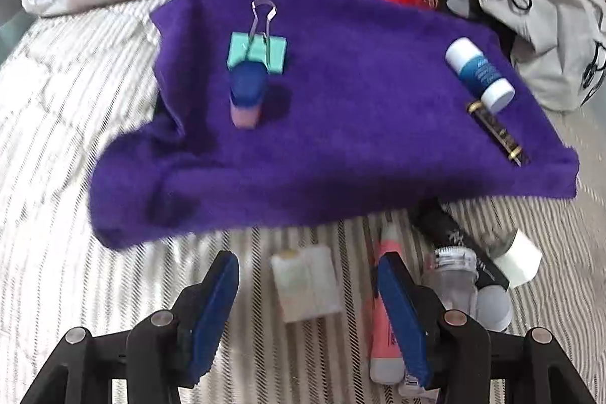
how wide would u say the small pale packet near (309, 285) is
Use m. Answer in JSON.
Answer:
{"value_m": 0.027}
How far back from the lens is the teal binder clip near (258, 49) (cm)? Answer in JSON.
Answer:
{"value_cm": 21.5}
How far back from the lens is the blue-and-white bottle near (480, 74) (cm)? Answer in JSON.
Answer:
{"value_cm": 24.7}
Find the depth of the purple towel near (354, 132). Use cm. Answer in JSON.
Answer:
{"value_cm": 20.8}
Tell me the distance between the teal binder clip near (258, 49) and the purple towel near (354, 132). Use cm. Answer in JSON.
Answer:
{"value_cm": 9.5}
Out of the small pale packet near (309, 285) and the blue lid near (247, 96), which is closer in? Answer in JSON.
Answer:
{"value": "small pale packet"}
